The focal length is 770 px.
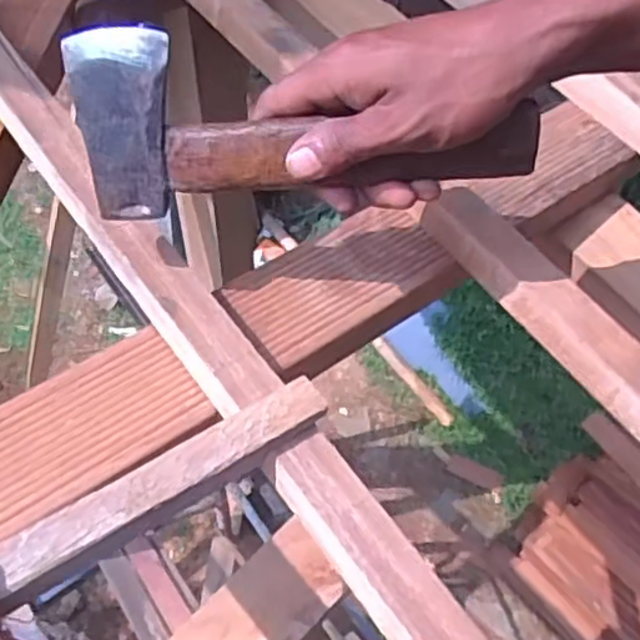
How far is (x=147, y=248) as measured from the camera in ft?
1.474

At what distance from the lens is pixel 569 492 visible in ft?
9.039

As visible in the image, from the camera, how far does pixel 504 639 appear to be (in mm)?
2729

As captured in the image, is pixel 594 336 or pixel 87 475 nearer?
pixel 87 475

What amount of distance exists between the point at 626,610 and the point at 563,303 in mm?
2503

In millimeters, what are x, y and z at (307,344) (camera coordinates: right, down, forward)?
(-9, 15, 467)

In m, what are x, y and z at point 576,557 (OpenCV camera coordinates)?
(0.832, 0.779, 2.679)

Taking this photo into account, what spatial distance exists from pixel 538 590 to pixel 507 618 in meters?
0.141

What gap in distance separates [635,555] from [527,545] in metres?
0.326

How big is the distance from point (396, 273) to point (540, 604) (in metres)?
2.517

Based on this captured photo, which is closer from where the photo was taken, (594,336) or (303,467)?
(303,467)

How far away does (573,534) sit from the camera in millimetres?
2703

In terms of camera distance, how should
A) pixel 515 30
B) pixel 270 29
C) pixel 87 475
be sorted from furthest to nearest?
1. pixel 270 29
2. pixel 87 475
3. pixel 515 30

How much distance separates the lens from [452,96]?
0.354 meters

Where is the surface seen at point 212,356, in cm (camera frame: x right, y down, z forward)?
(-6.0, 2.0, 42.1)

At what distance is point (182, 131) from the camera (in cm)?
38.9

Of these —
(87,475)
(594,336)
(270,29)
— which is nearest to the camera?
(87,475)

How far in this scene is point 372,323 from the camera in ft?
1.614

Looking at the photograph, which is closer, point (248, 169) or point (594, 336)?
point (248, 169)

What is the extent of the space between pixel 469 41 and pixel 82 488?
0.287 metres

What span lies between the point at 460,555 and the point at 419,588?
8.514 ft

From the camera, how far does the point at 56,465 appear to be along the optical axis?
39.5 cm

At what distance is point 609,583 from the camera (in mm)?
2648
